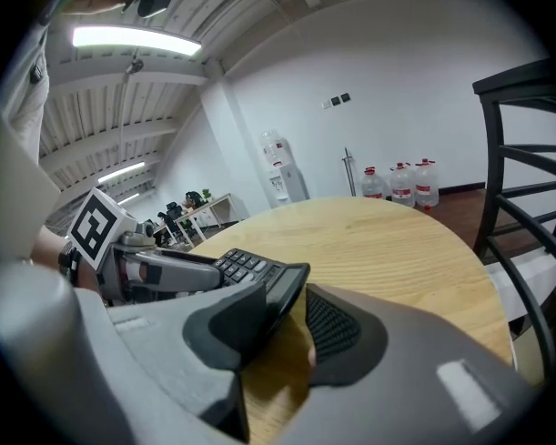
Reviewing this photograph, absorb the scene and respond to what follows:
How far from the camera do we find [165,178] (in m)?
3.532

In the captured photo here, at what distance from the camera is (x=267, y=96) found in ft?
4.426

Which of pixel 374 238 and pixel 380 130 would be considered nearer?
pixel 374 238

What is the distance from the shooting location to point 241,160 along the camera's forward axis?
180.1cm

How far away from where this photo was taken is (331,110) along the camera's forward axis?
1.160m

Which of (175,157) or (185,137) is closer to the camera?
(185,137)

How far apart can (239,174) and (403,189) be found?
2040 millimetres

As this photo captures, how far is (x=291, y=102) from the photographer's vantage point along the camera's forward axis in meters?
1.284

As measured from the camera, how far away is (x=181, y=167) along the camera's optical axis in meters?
2.859

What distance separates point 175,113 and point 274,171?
2685mm

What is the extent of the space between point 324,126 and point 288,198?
91.7cm

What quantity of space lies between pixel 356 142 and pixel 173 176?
4.246 metres

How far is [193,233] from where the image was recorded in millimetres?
3623

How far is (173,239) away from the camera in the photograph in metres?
3.983

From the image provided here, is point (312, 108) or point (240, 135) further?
point (240, 135)

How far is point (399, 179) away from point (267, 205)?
1632 mm

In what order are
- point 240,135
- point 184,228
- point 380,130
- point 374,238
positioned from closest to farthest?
point 374,238 → point 380,130 → point 240,135 → point 184,228

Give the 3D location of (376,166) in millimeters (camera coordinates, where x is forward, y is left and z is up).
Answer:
(1224, -1050, 601)

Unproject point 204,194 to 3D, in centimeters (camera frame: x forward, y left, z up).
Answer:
(249.0, 142.6, 54.0)

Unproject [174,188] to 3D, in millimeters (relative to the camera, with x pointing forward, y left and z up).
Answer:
(3506, 3051, 975)

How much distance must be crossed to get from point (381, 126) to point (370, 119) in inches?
5.04

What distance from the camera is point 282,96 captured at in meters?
1.287

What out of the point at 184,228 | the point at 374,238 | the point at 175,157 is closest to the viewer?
the point at 374,238
